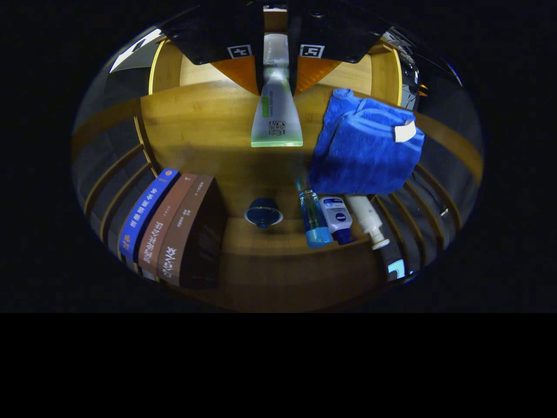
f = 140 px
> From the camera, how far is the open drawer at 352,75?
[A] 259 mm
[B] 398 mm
[A] 259 mm
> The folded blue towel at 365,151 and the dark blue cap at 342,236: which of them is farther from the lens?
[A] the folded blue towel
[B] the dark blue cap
[B] the dark blue cap
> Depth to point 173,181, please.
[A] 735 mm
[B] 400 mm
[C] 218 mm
[C] 218 mm
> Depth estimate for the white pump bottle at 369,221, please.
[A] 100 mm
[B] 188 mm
[B] 188 mm
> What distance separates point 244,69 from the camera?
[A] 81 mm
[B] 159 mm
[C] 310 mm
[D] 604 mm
[A] 81 mm
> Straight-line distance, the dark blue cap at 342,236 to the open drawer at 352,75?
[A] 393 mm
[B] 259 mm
[A] 393 mm
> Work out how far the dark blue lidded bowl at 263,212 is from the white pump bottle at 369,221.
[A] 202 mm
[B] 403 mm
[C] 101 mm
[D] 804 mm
[A] 202 mm
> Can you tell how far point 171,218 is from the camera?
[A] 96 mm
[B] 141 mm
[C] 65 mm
[B] 141 mm
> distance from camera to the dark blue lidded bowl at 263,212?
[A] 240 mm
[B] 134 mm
[A] 240 mm
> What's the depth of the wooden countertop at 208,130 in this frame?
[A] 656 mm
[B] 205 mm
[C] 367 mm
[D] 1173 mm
[B] 205 mm
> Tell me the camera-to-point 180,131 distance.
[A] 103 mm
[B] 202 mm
[B] 202 mm
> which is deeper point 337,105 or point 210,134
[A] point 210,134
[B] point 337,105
[A] point 210,134
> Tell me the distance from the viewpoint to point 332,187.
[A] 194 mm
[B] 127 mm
[A] 194 mm
